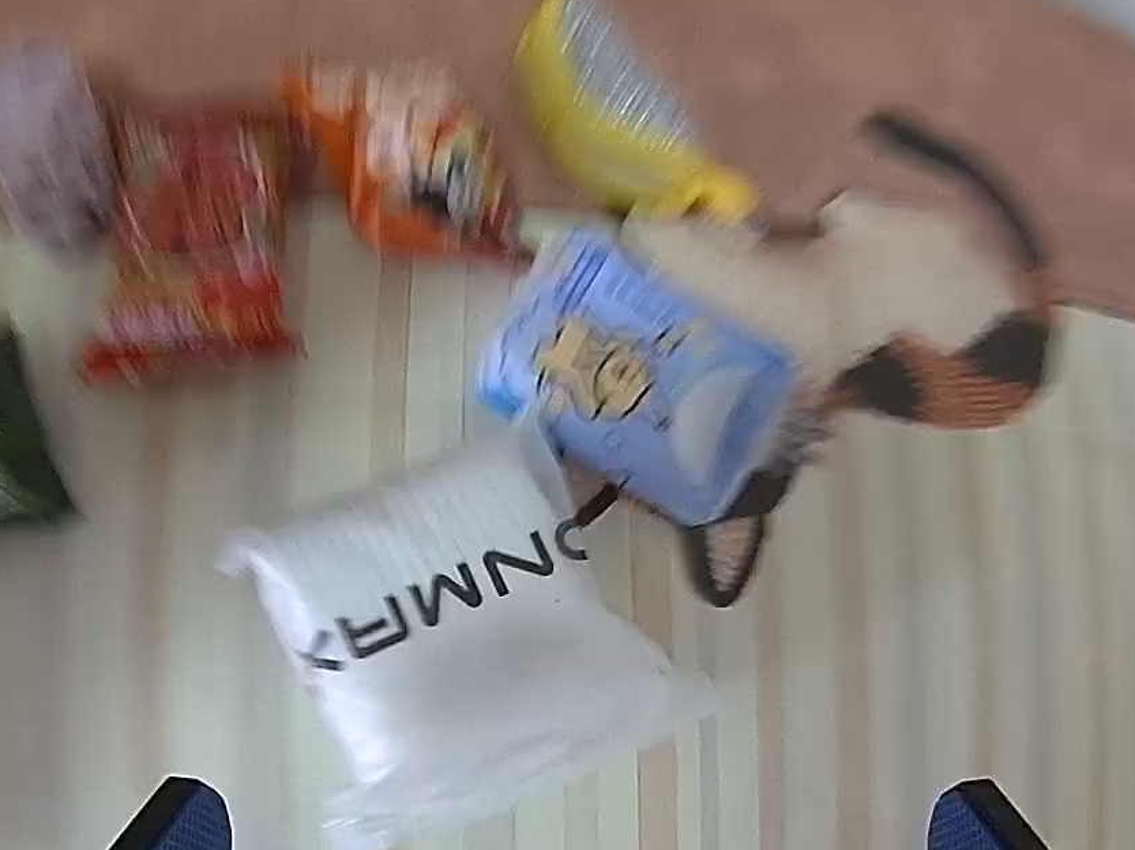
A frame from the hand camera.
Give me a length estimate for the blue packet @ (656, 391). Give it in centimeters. ~10 cm
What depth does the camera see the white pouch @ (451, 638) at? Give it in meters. ~0.23 m
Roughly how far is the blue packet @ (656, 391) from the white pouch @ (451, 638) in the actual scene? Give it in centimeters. ~11 cm
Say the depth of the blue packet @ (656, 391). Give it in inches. ~11 in
